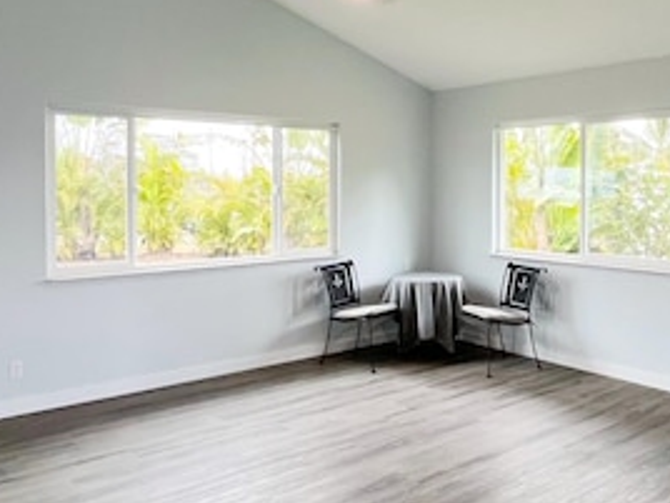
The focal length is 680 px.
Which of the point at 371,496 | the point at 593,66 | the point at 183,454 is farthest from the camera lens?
the point at 593,66

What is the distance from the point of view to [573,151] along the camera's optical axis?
5501 mm

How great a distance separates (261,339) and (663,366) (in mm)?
3155

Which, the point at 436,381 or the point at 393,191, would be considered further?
the point at 393,191

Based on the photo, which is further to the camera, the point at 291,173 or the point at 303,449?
the point at 291,173

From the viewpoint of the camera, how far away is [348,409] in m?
4.72

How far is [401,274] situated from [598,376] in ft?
6.90

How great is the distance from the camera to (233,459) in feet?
12.9

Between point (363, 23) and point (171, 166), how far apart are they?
1.94 metres

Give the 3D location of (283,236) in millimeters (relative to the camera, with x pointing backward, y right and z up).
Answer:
(-5970, -404, 156)

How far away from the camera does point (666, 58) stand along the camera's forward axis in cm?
471

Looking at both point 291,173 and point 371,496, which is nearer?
point 371,496

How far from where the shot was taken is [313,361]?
6.00 m

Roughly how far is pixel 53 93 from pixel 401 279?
10.3 ft

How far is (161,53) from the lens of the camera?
5097mm

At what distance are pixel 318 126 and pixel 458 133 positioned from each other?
4.62 feet

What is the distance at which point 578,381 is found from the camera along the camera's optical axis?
521 centimetres

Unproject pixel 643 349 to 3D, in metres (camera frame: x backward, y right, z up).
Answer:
(-5.05, 2.37, -0.73)

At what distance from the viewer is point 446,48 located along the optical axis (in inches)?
220

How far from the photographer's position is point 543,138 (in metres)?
5.76

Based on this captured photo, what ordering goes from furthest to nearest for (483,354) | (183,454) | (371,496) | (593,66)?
(483,354) > (593,66) > (183,454) > (371,496)

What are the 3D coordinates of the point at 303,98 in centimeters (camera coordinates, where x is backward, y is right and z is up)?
(-583, -24, 133)

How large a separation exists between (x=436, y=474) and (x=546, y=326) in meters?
2.55
